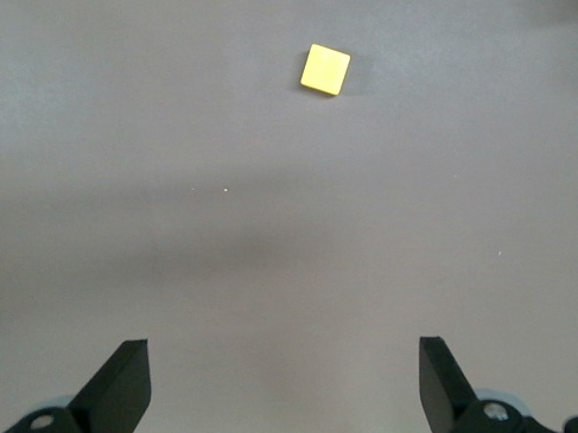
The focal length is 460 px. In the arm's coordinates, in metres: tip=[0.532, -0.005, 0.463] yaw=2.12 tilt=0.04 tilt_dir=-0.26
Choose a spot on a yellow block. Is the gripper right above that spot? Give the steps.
Yellow block: pixel (326, 65)
Where the gripper would land: (313, 174)
Error right in the picture ≈ 0.019 m
Error up in the picture ≈ 0.140 m
Picture right, in the arm's axes = (cos(yaw), sin(yaw)) = (cos(2.12), sin(2.12)) = (-0.522, 0.853)
Picture up, in the arm's axes = (-sin(yaw), cos(yaw)) = (-0.853, -0.522)
Move = error right × picture right + error up × picture up = 0.019 × (-0.522, 0.853) + 0.140 × (-0.853, -0.522) = (-0.129, -0.057) m
New position = tip + move = (0.532, -0.005) + (-0.129, -0.057) = (0.403, -0.062) m
Length of the move = √((-0.129)² + (-0.057)²) = 0.141 m
Lined up (within 0.02 m)? 0.141 ≥ 0.02, so no
